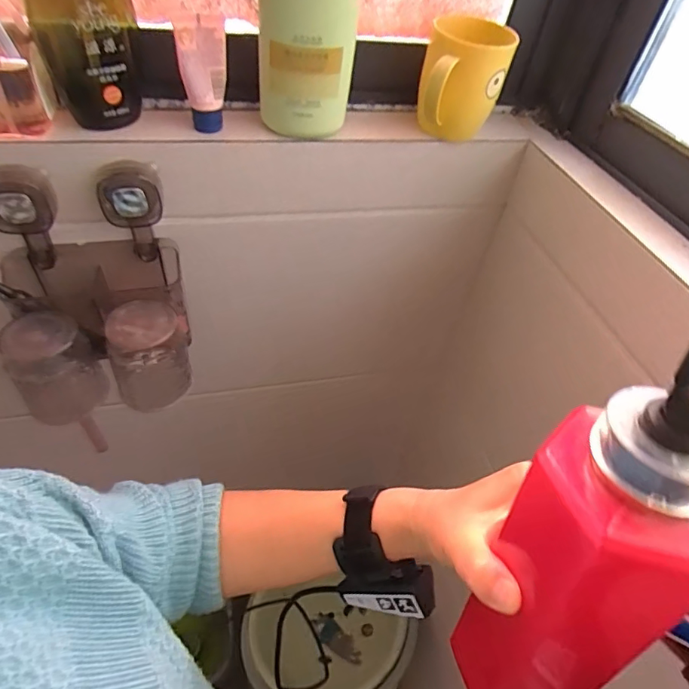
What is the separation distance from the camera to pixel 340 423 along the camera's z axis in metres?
0.800

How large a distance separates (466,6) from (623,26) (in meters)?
0.157

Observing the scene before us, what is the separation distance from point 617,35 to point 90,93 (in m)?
0.513

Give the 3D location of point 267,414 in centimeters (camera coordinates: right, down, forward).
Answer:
(-12.3, 11.2, 76.3)

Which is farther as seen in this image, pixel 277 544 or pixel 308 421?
pixel 308 421

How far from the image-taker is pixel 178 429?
0.730 m

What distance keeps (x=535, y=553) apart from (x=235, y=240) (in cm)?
44.6

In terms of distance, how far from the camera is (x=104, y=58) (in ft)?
1.326

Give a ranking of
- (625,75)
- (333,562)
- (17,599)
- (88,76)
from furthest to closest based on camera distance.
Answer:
(625,75), (88,76), (333,562), (17,599)

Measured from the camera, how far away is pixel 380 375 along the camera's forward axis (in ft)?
2.546

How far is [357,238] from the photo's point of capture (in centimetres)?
59.7

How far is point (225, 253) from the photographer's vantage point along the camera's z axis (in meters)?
0.563

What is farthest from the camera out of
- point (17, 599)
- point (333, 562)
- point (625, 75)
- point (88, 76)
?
point (625, 75)

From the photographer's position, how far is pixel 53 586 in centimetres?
24.6

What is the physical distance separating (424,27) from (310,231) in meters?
0.242

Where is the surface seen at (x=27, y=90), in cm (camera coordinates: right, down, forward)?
(-27.7, -22.2, 42.0)

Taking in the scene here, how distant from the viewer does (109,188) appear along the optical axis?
44.2 centimetres

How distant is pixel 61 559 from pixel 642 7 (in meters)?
0.653

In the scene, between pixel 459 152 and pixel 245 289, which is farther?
pixel 245 289

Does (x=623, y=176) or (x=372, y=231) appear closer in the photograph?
(x=623, y=176)

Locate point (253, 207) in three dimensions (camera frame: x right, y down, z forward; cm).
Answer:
(-9.9, -15.0, 52.6)

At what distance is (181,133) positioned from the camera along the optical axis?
0.467 meters

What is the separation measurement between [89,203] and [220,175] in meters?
0.130
